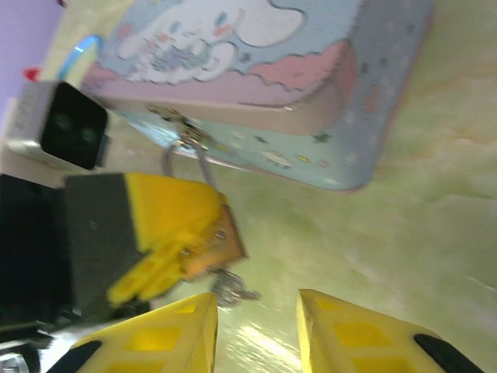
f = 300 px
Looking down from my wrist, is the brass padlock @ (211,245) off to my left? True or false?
true
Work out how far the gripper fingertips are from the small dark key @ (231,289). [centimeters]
3.9
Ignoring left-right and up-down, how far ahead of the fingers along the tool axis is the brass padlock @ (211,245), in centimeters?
3.9
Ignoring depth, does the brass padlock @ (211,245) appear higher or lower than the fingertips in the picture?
higher
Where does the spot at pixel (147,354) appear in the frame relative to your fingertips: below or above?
below
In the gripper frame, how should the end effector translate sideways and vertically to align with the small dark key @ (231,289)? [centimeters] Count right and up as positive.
-1.0, -2.2
